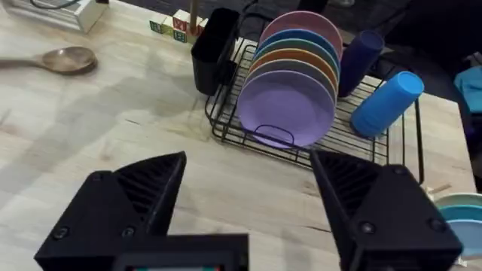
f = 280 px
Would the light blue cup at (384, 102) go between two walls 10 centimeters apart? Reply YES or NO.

YES

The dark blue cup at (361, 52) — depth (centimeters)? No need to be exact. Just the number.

53

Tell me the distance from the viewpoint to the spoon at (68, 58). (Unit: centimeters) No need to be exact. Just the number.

58

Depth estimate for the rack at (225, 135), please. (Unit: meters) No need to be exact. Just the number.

0.55

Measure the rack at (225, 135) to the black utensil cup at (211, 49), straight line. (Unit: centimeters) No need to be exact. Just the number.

18

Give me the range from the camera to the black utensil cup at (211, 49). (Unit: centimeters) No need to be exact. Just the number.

55

